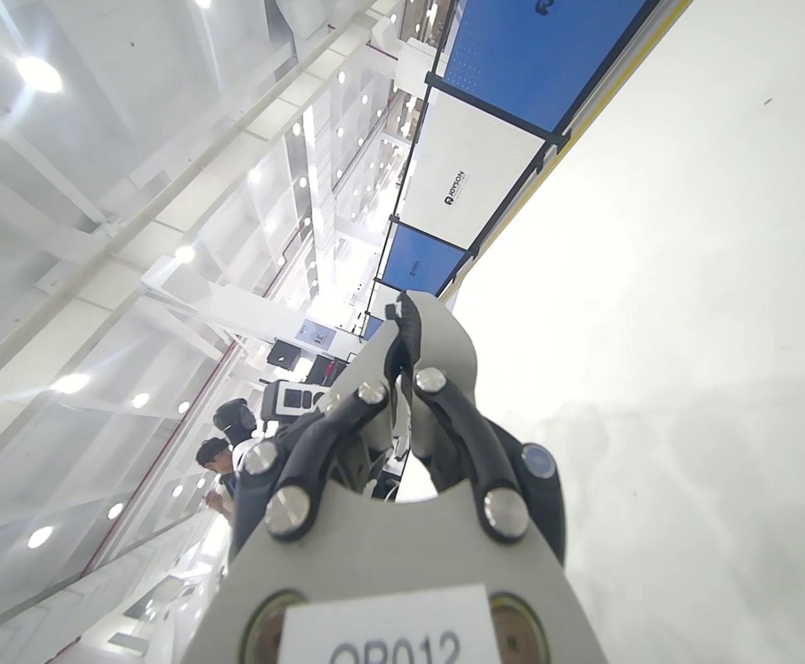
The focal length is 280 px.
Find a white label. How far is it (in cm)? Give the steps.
Location: (445, 625)
Endpoints: (283, 624), (492, 624)
Size in the image = 492 - 283 = 209 px
True size ~ 3.4 cm
Depth = focal length * true size / size in the image = 280 * 3.4 / 209 = 4.6 cm
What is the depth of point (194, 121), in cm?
348.4
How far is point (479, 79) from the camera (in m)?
1.734
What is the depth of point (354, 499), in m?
0.062
